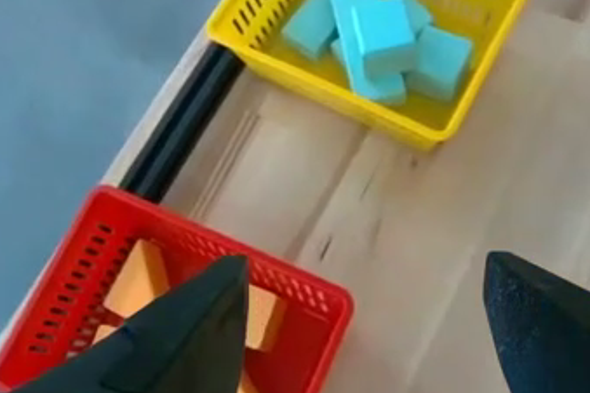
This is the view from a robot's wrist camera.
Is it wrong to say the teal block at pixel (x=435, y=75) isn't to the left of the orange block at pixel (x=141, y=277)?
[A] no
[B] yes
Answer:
A
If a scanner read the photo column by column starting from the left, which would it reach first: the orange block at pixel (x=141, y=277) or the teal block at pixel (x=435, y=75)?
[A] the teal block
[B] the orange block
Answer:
B
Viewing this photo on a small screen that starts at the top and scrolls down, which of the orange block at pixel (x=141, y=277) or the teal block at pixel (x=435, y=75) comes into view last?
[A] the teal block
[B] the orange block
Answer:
B
